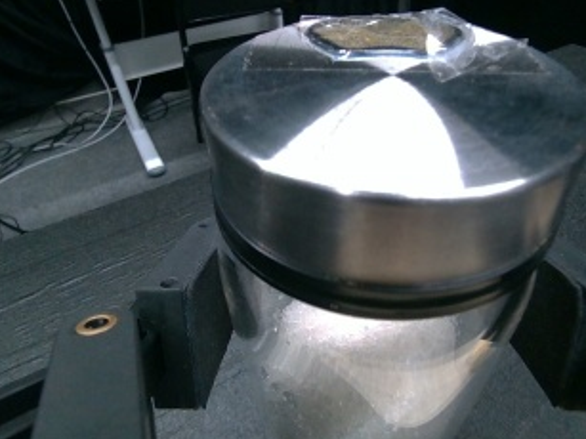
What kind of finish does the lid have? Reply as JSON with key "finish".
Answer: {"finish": "brushed metal"}
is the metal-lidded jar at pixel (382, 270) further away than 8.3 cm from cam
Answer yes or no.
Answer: No.
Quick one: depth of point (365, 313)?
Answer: 5.9 cm.
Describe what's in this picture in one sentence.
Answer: A clear jar with a shiny silver lid and whitish contents sits between dark gripper parts, with clear tape holding a brownish patch on top of the lid and a white stand leg and cables in the background.
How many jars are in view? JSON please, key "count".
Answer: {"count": 1}
